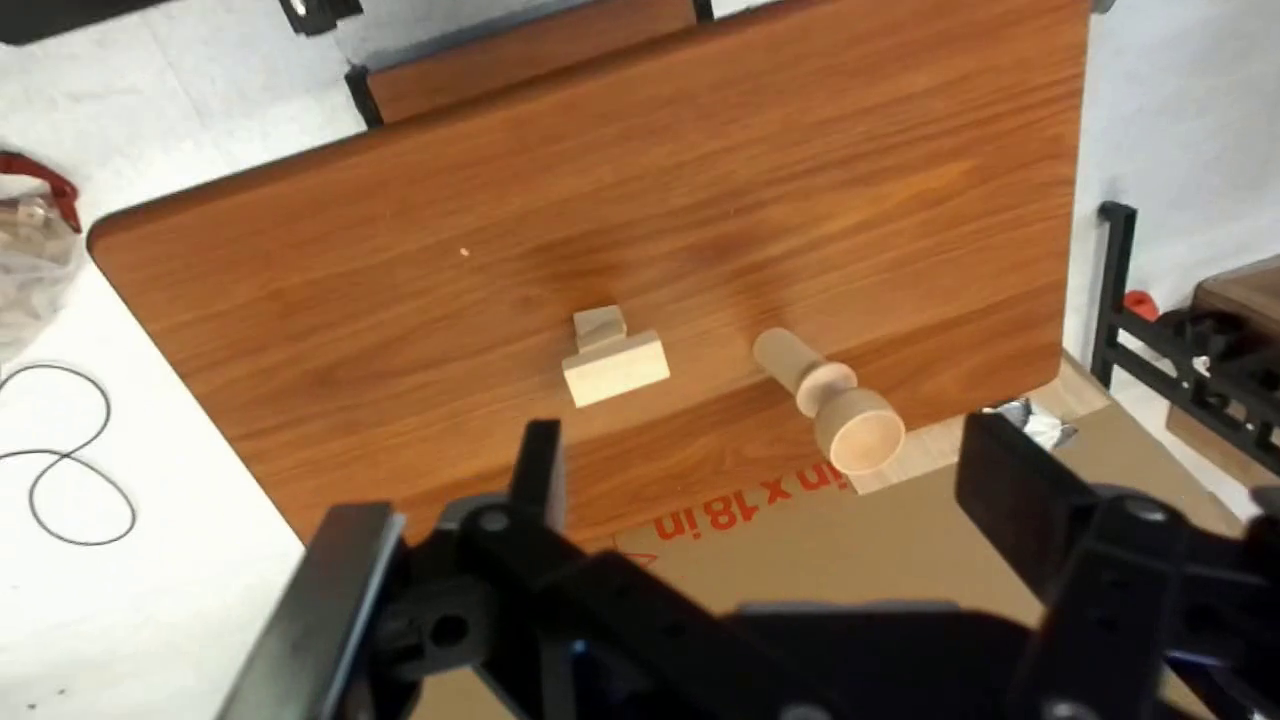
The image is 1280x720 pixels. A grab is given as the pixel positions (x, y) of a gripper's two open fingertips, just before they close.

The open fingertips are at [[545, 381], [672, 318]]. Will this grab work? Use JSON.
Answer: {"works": true}

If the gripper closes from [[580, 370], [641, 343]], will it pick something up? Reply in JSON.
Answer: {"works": false, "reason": "too_narrow"}

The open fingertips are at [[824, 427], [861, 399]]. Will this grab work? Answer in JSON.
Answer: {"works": false, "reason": "too_narrow"}

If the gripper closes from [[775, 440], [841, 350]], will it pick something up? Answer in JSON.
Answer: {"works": false, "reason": "slips"}

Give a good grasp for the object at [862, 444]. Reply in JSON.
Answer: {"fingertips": [[797, 446], [889, 379]]}

